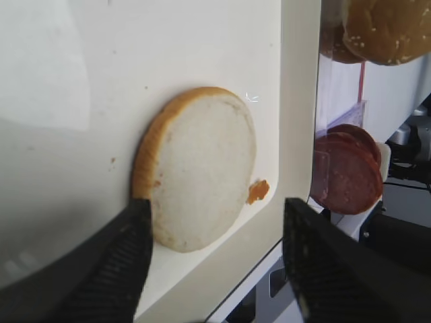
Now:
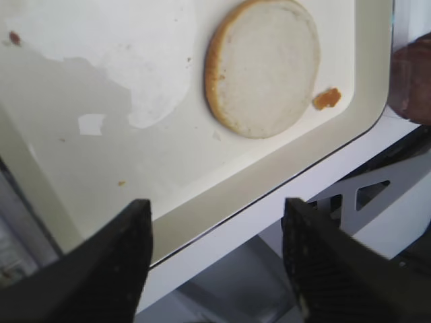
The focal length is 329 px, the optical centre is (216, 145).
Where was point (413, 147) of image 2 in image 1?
hidden
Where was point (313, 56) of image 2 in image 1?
[250, 152]
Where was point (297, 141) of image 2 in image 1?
[229, 242]
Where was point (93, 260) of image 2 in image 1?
on the gripper
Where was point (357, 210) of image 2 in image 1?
[272, 296]
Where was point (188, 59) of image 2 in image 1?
[112, 160]
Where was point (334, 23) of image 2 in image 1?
[262, 115]
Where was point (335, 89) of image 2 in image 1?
[264, 181]
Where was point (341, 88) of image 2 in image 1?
[269, 179]
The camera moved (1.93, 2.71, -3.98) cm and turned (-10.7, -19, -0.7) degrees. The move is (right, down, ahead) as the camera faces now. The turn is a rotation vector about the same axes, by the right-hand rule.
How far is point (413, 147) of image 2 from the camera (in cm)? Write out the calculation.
Same point in image 1: hidden, so can't triangulate
Estimated depth ≈ 39.7 cm
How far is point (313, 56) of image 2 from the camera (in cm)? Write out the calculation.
Same point in image 1: (250, 152)
Lens distortion: small
With the camera's turn undone = (250, 152) rotated by (10.7, 19, 0.7) degrees = (371, 88)
Disparity in x = 371 - 313 = 58 px
Pixels from centre = 371 - 216 = 155 px
Depth = (focal length · move right - pixels from centre · move ahead) / disparity = (329 · 1.93 - 155 · (-3.98)) / 58 = (634.97 - (-616.9)) / 58 = 1251.87 / 58 = 21.6 cm
